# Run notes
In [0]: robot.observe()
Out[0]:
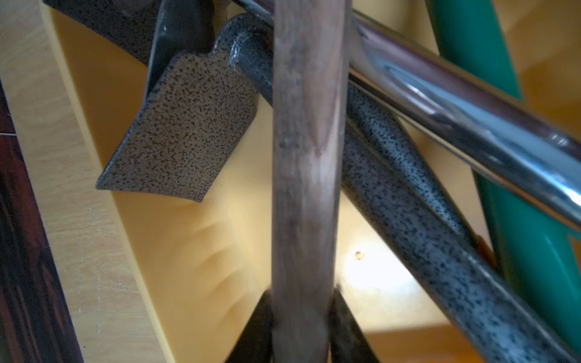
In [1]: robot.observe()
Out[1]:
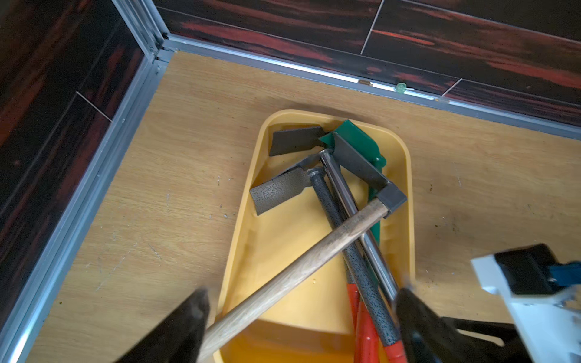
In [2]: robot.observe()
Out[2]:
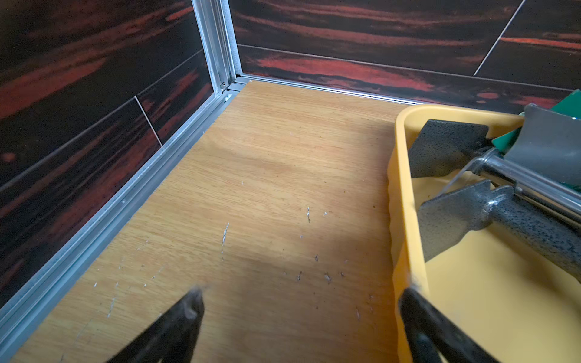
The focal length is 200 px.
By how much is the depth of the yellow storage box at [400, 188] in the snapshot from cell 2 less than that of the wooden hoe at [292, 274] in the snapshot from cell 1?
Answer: 6.2 centimetres
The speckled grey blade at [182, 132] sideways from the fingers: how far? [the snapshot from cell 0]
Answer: Left 6.9 centimetres
